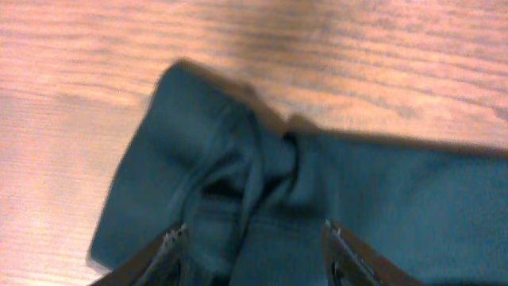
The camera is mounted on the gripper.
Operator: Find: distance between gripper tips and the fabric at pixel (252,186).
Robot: approx. 11.0 cm
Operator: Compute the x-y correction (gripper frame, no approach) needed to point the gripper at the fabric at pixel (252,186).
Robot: left: 0.2 cm; down: 4.9 cm
